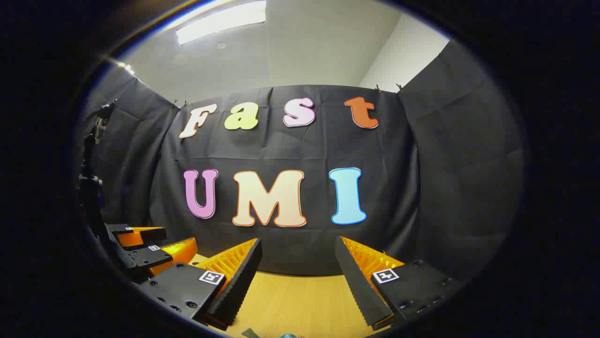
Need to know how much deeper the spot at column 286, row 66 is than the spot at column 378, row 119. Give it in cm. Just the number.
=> 31.2
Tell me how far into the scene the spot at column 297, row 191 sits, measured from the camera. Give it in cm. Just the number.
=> 35.8
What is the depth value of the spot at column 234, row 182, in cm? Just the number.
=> 35.4
